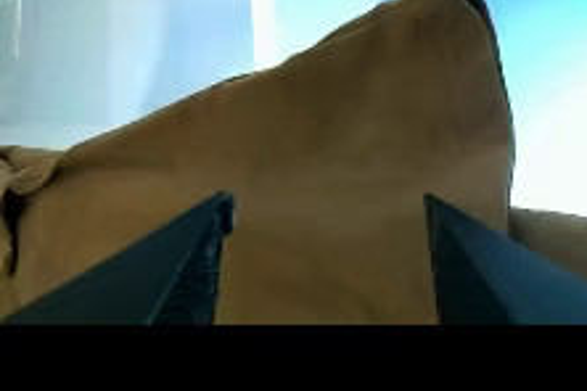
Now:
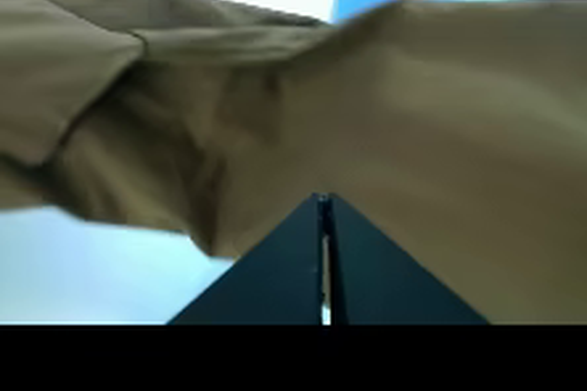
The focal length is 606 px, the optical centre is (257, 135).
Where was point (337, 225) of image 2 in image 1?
on the gripper
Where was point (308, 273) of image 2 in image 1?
on the gripper
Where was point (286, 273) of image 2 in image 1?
on the gripper
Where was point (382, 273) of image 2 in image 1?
on the gripper
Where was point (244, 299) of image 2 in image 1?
on the gripper
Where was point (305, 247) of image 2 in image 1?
on the gripper
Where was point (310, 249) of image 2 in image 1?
on the gripper
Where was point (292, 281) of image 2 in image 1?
on the gripper
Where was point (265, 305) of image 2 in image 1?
on the gripper
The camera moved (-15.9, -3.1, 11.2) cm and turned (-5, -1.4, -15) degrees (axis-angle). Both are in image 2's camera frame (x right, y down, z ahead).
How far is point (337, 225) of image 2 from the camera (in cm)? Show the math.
In image 1: it moves with the camera, so can't triangulate
Depth by eye ≈ 14.1 cm
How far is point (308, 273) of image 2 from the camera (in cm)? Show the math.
In image 1: it moves with the camera, so can't triangulate
Depth by eye ≈ 11.7 cm
